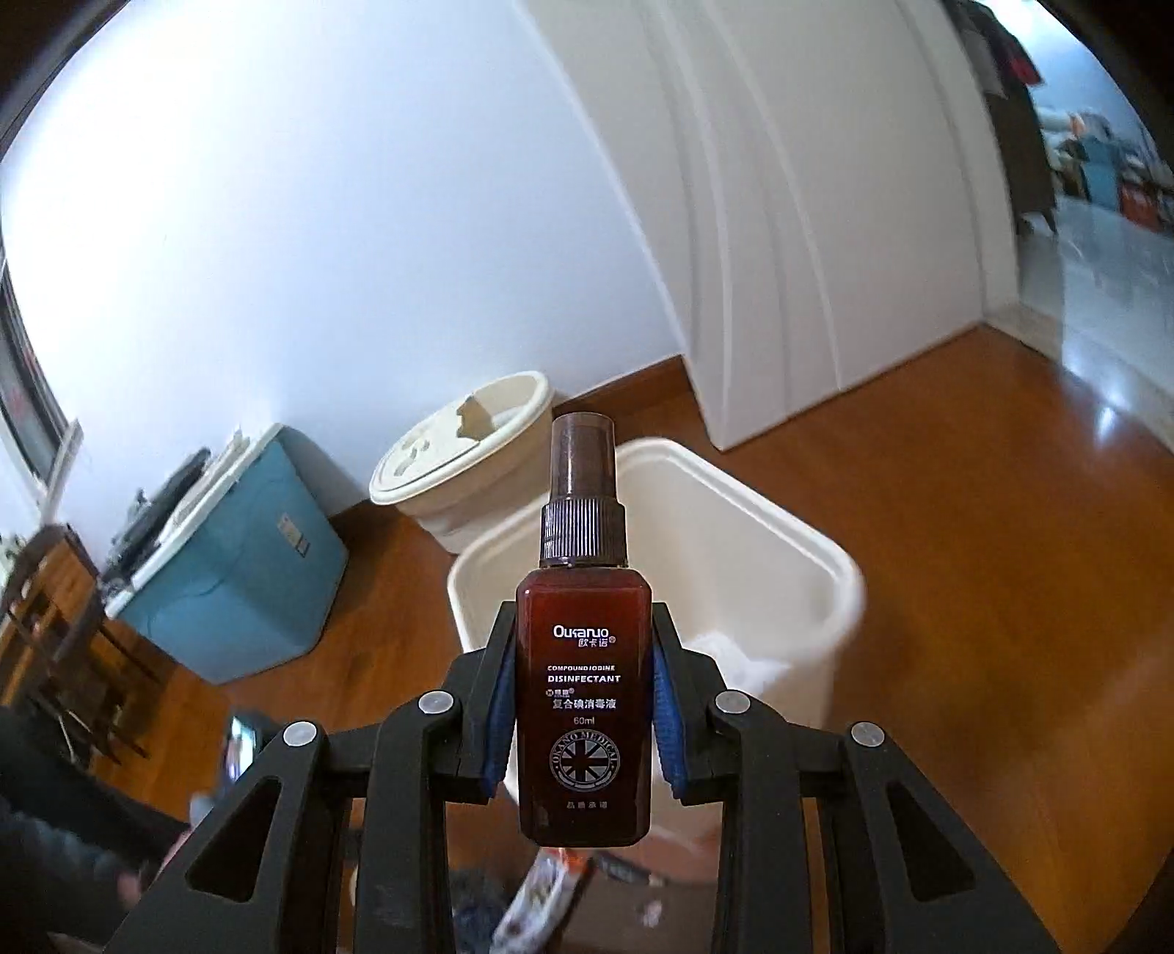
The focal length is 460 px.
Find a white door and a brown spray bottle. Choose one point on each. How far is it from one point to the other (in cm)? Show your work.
White door: at (807, 221), depth ≈ 55.5 cm
Brown spray bottle: at (582, 661), depth ≈ 9.6 cm
Difference in the image plane ≈ 59.1 cm
Depth difference = 55.5 - 9.6 = 45.9 cm
Total distance = √(difference in the image plane² + depth difference²) = √(59.1² + 45.9²) = 74.8 cm
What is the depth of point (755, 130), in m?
0.471
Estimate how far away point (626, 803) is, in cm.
8.7
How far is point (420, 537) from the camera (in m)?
0.905
